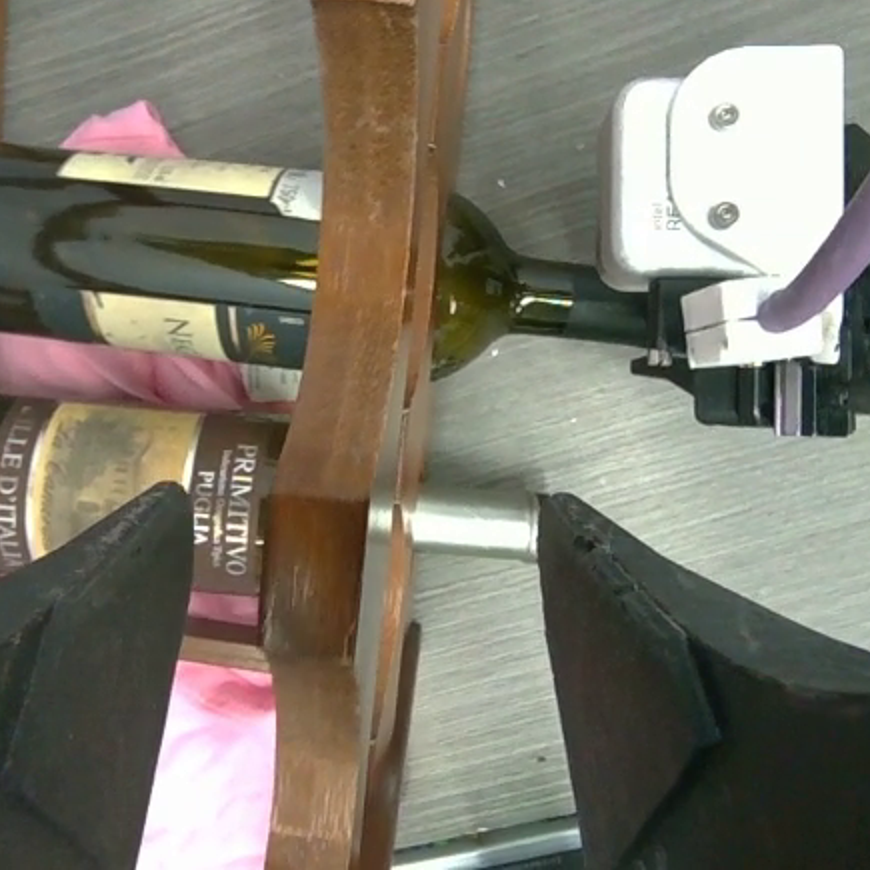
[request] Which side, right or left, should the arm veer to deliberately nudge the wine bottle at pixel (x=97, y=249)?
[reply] left
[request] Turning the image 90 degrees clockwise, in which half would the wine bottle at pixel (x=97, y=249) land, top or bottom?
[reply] top
